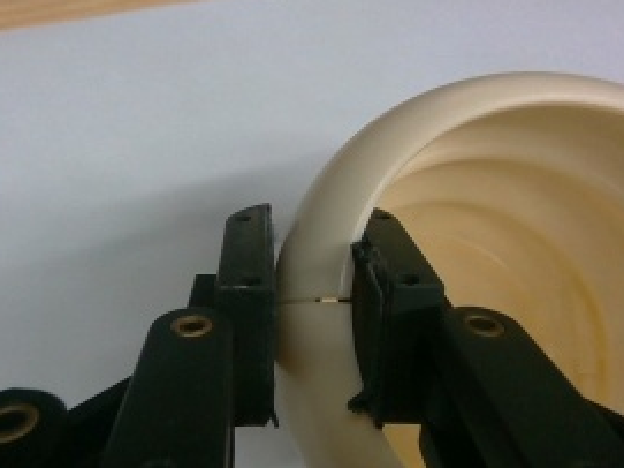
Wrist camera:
Guess how far point <155, 263> is from the lens. I need it in meters.
From the viewpoint of this photo, point <155, 263> is 0.196 m away.
Quick one: depth of point <229, 174>, in meters?
The distance from the camera to point <229, 174> is 0.221 m.
Could you work out the distance between point <155, 263> and point <461, 1>, in meters?
The straight-line distance between point <155, 263> and point <461, 1> is 0.243 m.
So how far away from us is point <143, 81> in this picture, in meters?
The camera sees point <143, 81> at a depth of 0.229 m.
What's the depth to point <263, 68>, in meters?
The scene depth at point <263, 68> is 0.250 m.
how far away is point <461, 1> from the camera in this shot
I need it in meters.
The distance between the camera and point <461, 1> comes out to 0.309 m.
Point <240, 462>: more than 0.33 m from the lens or not? Answer yes or no.
No
Estimate the distance between the camera and point <169, 291>. I need it in meters.
The picture puts point <169, 291> at a depth of 0.193 m.
